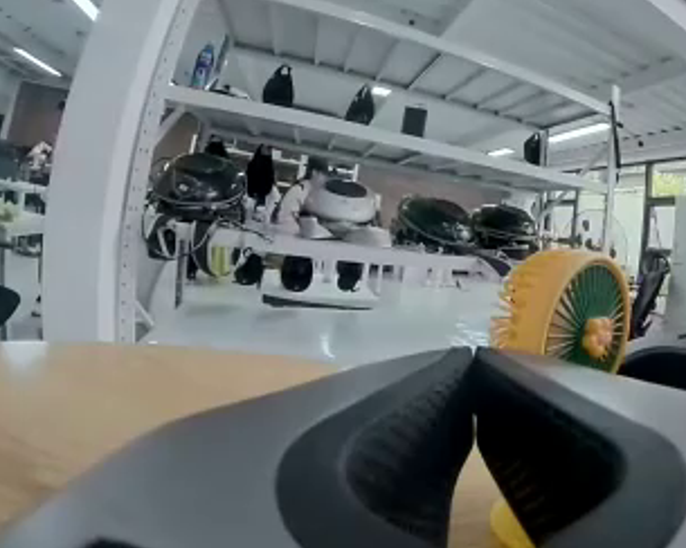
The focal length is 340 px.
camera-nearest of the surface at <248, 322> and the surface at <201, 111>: surface at <201, 111>
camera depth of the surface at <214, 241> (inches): 43.9
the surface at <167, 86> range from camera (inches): 39.9
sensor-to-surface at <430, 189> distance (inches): 210.3
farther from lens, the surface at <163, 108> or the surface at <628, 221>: surface at <628, 221>
